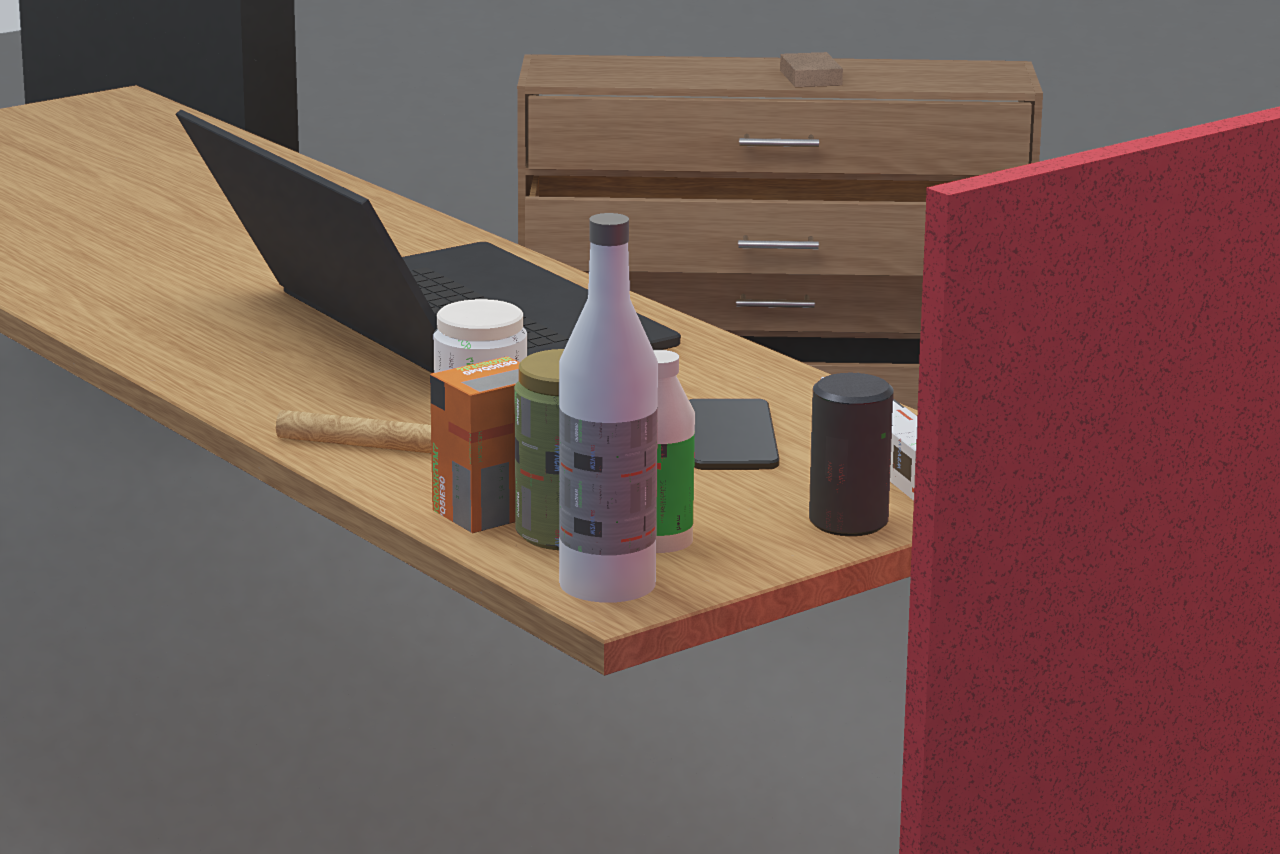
Query: Check which of the phone at (x=734, y=434) and the spot at pixel (x=1052, y=522) is farther from the camera.
Result: The phone at (x=734, y=434)
Query: Which is closer to where the photo was taken from, the laptop at (x=364, y=265) or the bottle at (x=608, y=434)?
Result: The bottle
Query: What is the depth separation between the can at (x=850, y=454) and the spot at pixel (x=388, y=560), the farther of the two?
Result: 1.79 m
Query: What's the depth of the spot at pixel (x=895, y=416) in this frame?
Result: 2.74 m
